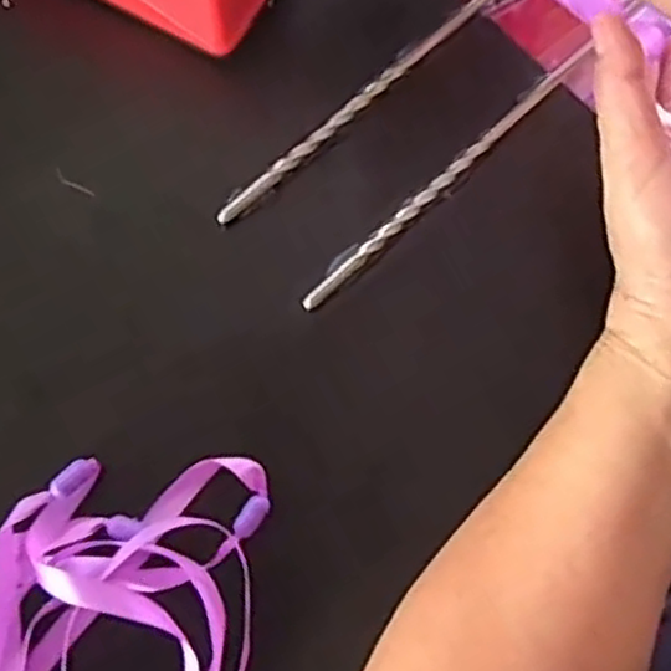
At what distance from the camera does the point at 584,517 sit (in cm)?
28.4

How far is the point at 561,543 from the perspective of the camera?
0.928ft

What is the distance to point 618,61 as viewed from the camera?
0.31m

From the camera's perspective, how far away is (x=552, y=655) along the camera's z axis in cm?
26.8

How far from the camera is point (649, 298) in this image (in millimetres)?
299

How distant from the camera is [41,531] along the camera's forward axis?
32.6cm

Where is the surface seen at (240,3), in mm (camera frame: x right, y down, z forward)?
(-37, -131, 350)

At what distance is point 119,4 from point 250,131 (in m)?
0.07

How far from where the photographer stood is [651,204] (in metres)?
0.30

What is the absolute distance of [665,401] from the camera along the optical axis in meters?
0.29

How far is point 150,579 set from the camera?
12.57 inches

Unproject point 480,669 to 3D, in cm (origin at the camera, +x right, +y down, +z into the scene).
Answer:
(4.3, 10.0, 26.7)

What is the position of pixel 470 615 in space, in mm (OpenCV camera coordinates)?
(42, 87, 279)
